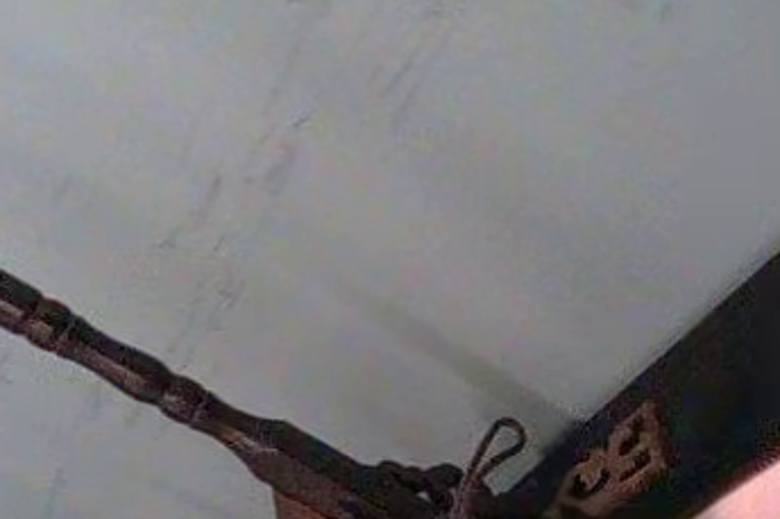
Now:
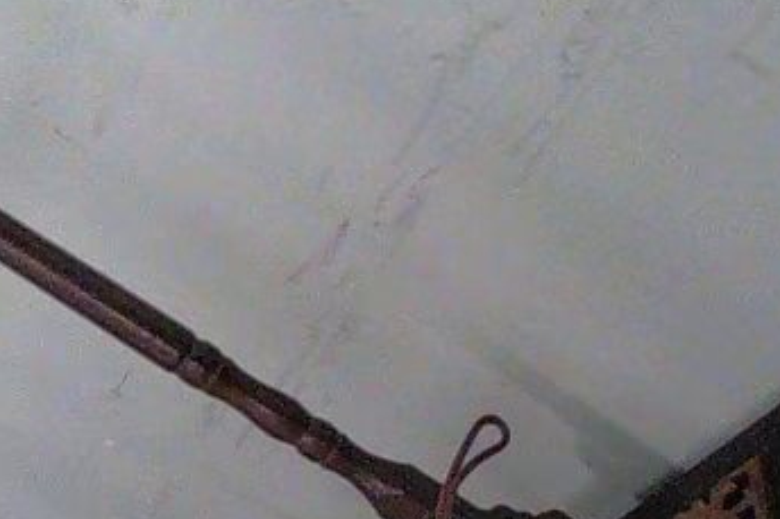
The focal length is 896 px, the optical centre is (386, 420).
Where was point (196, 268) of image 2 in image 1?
[65, 237]
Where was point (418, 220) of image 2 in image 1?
[292, 174]
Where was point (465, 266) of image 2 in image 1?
[345, 220]
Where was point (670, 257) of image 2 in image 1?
[551, 200]
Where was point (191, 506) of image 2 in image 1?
[88, 492]
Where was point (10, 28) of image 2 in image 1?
out of view
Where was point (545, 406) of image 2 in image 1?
[440, 364]
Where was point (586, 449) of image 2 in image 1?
[485, 406]
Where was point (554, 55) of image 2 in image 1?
out of view
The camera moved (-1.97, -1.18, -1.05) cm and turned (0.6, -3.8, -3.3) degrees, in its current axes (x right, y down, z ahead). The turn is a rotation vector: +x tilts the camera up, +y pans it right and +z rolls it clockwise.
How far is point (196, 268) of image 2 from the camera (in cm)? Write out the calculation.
Same point in image 1: (65, 237)
Lens distortion: small
With the camera's turn undone = (65, 237) rotated by (-0.6, 3.8, 3.3) degrees = (142, 234)
Shift in x = 142 - 196 = -54 px
Pixels from centre = 142 - 386 = -244 px
Depth = (focal length * move right - pixels from centre * move ahead) / shift = (896 * (-1.97) - (-244) * (-1.05)) / (-54) = (-1765.12 - 256.2) / (-54) = -2021.32 / (-54) = 37.4 cm
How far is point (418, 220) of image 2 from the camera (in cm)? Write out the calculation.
Same point in image 1: (292, 174)
Lens distortion: small
With the camera's turn undone = (292, 174) rotated by (-0.6, 3.8, 3.3) degrees = (366, 182)
Shift in x = 366 - 418 = -52 px
Pixels from centre = 366 - 386 = -20 px
Depth = (focal length * move right - pixels from centre * move ahead) / shift = (896 * (-1.97) - (-20) * (-1.05)) / (-52) = (-1765.12 - 21) / (-52) = -1786.12 / (-52) = 34.3 cm
